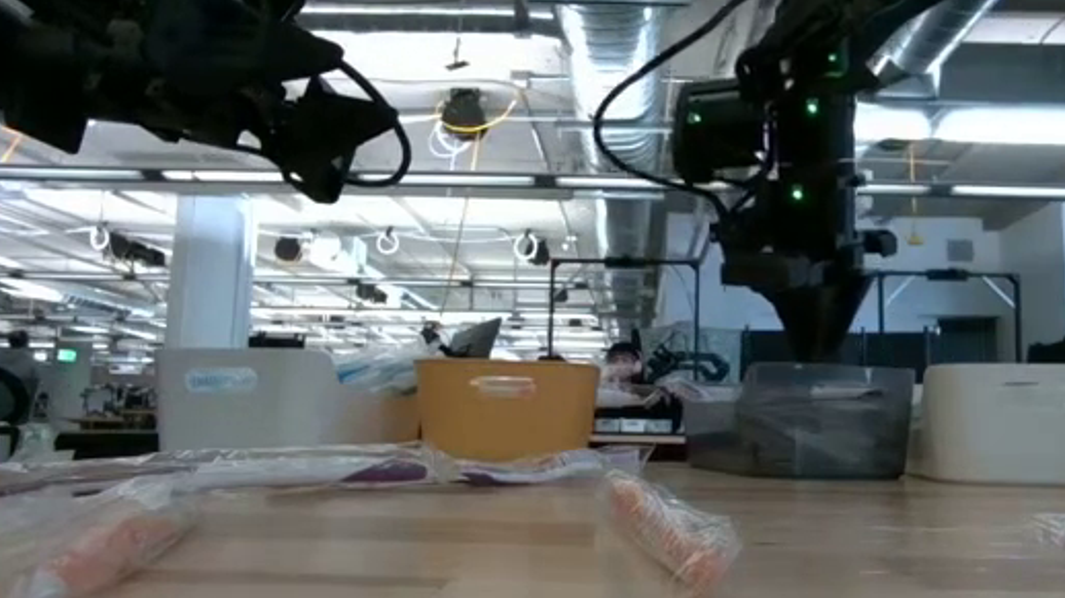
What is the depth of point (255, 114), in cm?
37.8
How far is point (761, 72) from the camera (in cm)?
48.7
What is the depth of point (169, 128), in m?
0.379
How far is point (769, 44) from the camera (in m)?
0.468
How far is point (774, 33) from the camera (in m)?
0.468
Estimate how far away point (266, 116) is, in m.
0.380
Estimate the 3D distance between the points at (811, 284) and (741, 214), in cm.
9.6
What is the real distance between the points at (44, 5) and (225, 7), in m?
0.067
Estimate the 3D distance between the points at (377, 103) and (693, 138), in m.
0.233
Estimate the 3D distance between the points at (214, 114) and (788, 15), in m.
0.367
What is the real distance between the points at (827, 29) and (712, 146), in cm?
10.9
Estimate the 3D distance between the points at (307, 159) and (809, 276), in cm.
31.8
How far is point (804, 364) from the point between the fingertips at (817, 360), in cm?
2.3
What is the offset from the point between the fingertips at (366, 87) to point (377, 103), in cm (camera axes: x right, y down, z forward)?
-0.4, -0.1, 2.5
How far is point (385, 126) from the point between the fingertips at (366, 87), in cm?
2.5
